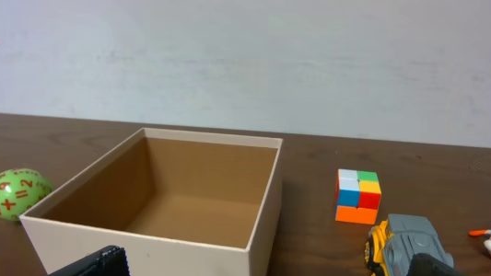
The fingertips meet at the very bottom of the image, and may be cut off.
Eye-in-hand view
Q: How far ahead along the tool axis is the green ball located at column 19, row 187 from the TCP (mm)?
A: 233 millimeters
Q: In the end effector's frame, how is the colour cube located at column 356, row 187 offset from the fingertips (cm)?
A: Right by 10.9 centimeters, down by 10.4 centimeters, forward by 24.6 centimeters
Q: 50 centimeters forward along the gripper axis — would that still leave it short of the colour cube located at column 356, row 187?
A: No
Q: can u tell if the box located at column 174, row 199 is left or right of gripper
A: Left
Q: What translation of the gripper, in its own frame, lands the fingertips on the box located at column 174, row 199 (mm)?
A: Left by 130 millimeters, down by 148 millimeters, forward by 290 millimeters
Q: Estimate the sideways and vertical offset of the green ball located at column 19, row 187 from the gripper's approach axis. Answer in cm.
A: Left by 29.2 centimeters, down by 9.9 centimeters
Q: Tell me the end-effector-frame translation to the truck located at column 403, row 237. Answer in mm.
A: Right by 120 millimeters, down by 95 millimeters, forward by 139 millimeters
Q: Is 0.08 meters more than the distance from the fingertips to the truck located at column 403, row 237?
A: No
